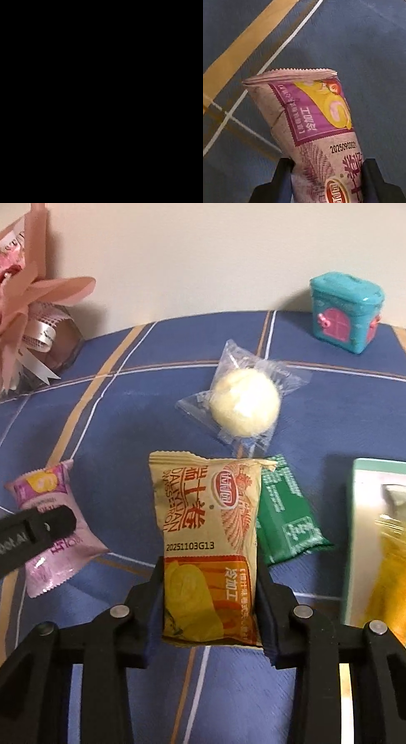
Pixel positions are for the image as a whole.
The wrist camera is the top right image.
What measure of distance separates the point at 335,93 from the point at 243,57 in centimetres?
12.0

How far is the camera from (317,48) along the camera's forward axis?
8.66 inches

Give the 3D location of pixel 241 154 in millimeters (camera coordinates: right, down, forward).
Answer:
(-50, 41, 181)

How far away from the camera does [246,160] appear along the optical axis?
0.180 meters

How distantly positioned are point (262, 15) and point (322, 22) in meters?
0.063

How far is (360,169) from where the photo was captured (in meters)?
0.111

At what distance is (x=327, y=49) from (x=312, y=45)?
0.015 metres

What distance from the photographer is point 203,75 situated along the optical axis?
20.4 cm

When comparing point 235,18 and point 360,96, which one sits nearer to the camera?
point 360,96

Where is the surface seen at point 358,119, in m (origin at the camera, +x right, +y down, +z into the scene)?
(0.045, 0.015, 0.197)

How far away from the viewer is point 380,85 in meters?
0.209

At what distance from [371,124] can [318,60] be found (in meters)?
0.074

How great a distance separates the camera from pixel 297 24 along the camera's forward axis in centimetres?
22.9

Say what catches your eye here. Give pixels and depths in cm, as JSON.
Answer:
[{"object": "purple snack pack", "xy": [311, 117], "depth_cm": 11.3}]

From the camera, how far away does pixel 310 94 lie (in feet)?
0.390

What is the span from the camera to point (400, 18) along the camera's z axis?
0.241 metres

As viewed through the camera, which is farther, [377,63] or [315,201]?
[377,63]
